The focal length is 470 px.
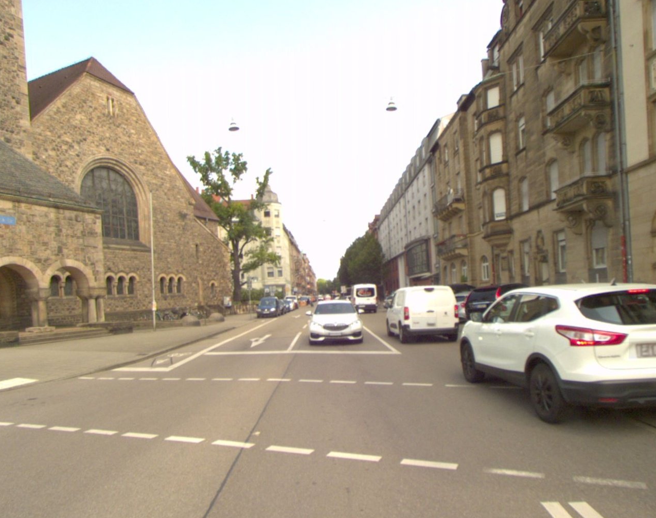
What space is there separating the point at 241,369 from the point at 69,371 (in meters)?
5.20

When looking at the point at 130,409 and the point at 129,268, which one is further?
the point at 129,268

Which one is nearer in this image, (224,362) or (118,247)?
(224,362)

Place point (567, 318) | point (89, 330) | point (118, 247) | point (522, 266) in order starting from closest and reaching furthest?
point (567, 318), point (89, 330), point (522, 266), point (118, 247)

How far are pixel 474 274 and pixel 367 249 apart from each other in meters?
42.1

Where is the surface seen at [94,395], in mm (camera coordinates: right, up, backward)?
(-4873, -2870, -9526)

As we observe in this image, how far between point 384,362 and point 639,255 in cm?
1220

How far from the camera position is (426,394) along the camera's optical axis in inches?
298

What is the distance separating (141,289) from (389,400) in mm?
33298

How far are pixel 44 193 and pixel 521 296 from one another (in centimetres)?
2224

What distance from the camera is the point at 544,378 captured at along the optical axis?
503cm

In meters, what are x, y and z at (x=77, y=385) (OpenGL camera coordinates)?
(-6.11, -3.10, -11.16)

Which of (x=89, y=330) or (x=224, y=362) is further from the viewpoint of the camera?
(x=89, y=330)

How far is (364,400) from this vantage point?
292 inches

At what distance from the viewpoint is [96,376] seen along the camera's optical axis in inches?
487

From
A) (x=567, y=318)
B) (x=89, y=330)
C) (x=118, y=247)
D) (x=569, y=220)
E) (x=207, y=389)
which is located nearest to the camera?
(x=567, y=318)

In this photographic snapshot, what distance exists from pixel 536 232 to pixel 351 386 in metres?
21.2

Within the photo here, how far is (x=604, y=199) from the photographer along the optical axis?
19.1 metres

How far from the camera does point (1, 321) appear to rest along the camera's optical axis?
83.9 ft

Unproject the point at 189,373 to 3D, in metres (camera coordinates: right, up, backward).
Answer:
(-3.56, -2.95, -11.77)

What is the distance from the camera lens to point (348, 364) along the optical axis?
1133 centimetres

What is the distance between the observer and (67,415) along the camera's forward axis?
305 inches

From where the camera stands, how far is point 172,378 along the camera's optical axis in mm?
11238
